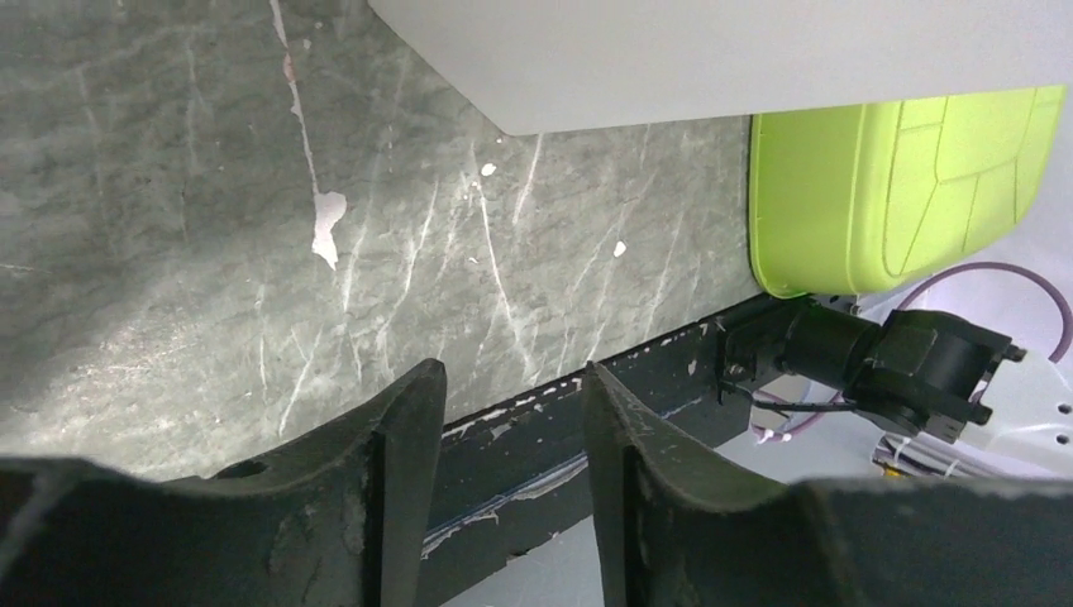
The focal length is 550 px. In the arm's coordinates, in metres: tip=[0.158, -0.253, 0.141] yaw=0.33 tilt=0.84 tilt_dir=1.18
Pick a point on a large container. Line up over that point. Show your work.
Large container: at (892, 183)
Spot straight below the gripper: (351, 276)
Error right in the image ≈ 0.321 m
Error up in the image ≈ 0.038 m
Image right, in the arm's axes = (cos(yaw), sin(yaw)) = (cos(0.33), sin(0.33)) = (0.946, 0.324)
Image up, in the arm's axes = (-sin(yaw), cos(yaw)) = (-0.324, 0.946)
Move = error right × image right + error up × image up = 0.321 × (0.946, 0.324) + 0.038 × (-0.324, 0.946) = (0.291, 0.140) m
New position = tip + move = (0.158, -0.253) + (0.291, 0.140) = (0.449, -0.113) m
Length of the move = √(0.291² + 0.140²) = 0.323 m
Lined up before the move (within 0.02 m)? 0.323 ≥ 0.02, so no
